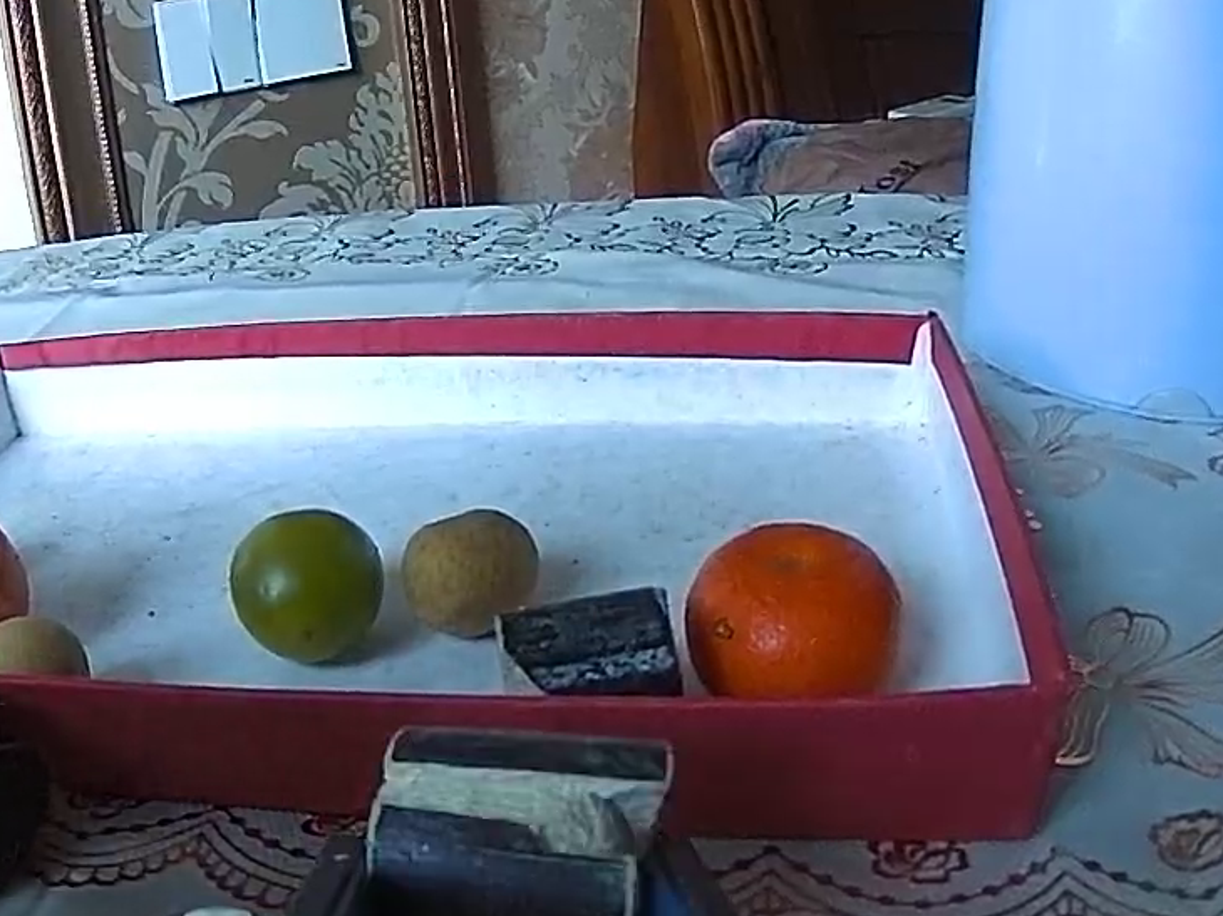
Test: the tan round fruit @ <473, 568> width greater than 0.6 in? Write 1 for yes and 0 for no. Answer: 1
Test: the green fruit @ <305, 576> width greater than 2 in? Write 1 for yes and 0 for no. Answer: 0
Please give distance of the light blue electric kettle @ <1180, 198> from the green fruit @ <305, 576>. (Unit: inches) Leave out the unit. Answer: 12
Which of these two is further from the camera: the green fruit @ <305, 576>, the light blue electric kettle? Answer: light blue electric kettle
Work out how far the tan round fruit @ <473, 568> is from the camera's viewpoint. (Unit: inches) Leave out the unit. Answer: 11
